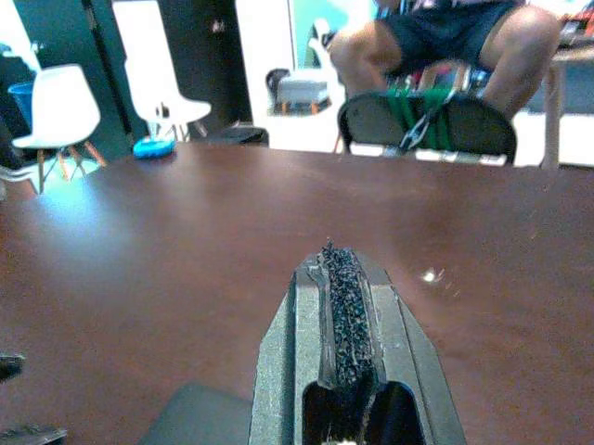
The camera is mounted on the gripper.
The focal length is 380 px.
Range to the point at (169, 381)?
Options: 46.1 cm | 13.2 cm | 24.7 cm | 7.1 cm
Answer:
24.7 cm
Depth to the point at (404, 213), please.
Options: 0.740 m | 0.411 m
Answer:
0.411 m
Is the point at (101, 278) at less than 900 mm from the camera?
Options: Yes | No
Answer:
Yes
